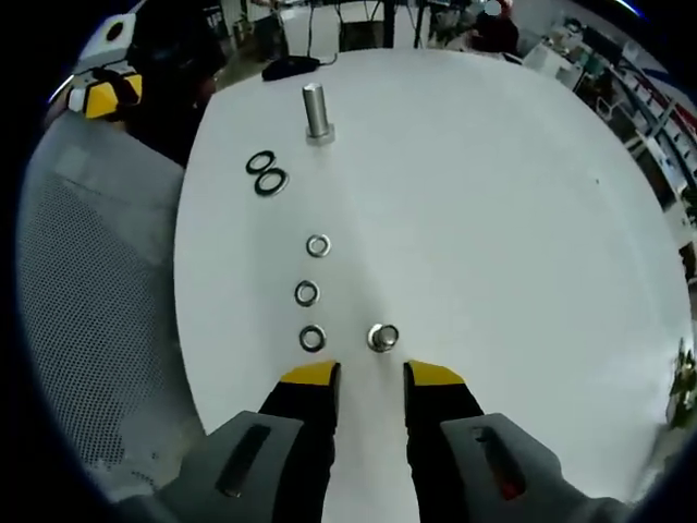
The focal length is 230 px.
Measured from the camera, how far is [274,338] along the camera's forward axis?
15.4cm

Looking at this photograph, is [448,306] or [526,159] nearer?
[448,306]

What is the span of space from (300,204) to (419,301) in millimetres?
130

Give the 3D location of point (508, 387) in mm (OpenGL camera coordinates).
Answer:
(116, -100, -134)

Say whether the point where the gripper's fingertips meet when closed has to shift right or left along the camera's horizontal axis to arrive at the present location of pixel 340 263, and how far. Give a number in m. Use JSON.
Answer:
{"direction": "left", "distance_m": 0.028}

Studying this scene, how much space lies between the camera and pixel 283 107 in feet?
0.867

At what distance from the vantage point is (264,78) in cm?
31.2

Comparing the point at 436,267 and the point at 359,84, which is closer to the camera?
the point at 436,267

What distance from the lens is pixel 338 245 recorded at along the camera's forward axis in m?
0.180

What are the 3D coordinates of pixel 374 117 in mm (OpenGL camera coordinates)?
(15, 177, -244)

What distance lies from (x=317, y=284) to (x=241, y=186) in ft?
0.456

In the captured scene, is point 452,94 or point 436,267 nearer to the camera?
point 436,267

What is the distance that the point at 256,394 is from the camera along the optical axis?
0.451 feet

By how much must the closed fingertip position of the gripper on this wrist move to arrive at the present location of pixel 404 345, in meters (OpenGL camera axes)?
(0.019, -0.004, -0.024)

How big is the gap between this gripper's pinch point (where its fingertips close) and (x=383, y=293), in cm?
4.9

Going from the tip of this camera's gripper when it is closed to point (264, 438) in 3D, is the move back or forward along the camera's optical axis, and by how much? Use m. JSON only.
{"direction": "back", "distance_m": 0.078}

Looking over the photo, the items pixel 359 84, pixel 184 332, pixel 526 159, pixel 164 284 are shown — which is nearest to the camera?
pixel 184 332

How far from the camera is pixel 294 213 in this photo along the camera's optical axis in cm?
19.2

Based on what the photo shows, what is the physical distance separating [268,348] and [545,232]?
0.279 meters

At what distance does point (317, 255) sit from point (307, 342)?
6.7 centimetres

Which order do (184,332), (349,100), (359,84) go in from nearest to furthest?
(184,332), (349,100), (359,84)

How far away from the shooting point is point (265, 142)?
23.3 centimetres

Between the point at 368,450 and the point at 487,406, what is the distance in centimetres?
9.4

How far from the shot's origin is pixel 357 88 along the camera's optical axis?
27.7 centimetres

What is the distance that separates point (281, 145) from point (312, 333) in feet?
0.676

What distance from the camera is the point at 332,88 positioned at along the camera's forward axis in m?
0.280

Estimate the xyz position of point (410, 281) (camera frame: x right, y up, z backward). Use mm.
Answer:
(36, -16, -168)
